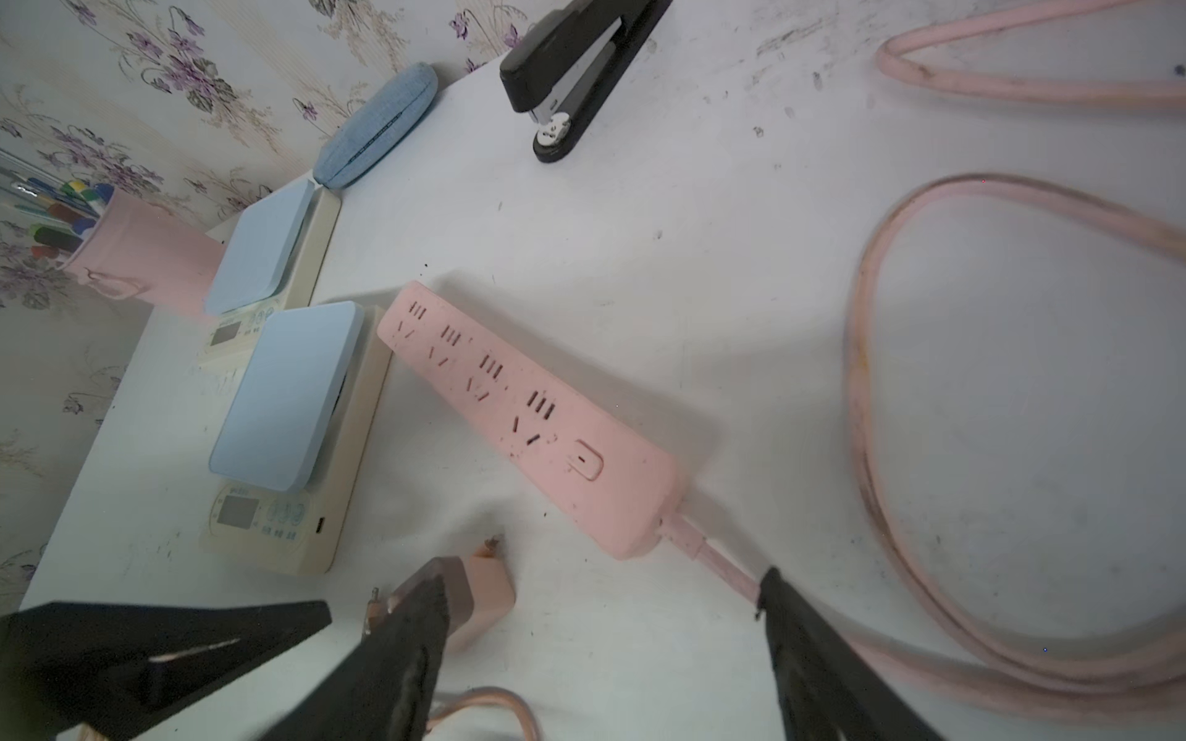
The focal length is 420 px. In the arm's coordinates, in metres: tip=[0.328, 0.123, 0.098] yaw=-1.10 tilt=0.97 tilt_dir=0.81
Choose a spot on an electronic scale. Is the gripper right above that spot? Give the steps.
Electronic scale: pixel (289, 397)
Spot straight below the gripper: (696, 590)
Error right in the image ≈ -0.271 m
Error up in the image ≈ 0.107 m
Image right, in the arm's axes = (cos(yaw), sin(yaw)) = (cos(-1.10), sin(-1.10)) = (0.454, -0.891)
Image up, in the arm's axes = (-sin(yaw), cos(yaw)) = (0.891, 0.454)
Move = error right × image right + error up × image up = -0.271 × (0.454, -0.891) + 0.107 × (0.891, 0.454) = (-0.028, 0.290) m
Goal = tip + move = (0.328, 0.123) + (-0.028, 0.290) = (0.300, 0.413) m
Distance to move = √((-0.028)² + 0.290²) = 0.291 m
Lined up (within 0.02 m)? 0.291 ≥ 0.02, so no
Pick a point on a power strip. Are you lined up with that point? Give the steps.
Power strip: pixel (533, 423)
Spot straight below the gripper: (696, 590)
Error right in the image ≈ -0.066 m
Error up in the image ≈ 0.066 m
Image right, in the arm's axes = (cos(yaw), sin(yaw)) = (cos(-1.10), sin(-1.10)) = (0.454, -0.891)
Image up, in the arm's axes = (-sin(yaw), cos(yaw)) = (0.891, 0.454)
Move = error right × image right + error up × image up = -0.066 × (0.454, -0.891) + 0.066 × (0.891, 0.454) = (0.029, 0.089) m
Goal = tip + move = (0.328, 0.123) + (0.029, 0.089) = (0.357, 0.212) m
Distance to move = √(0.029² + 0.089²) = 0.094 m
Lined up (within 0.02 m)? 0.094 ≥ 0.02, so no
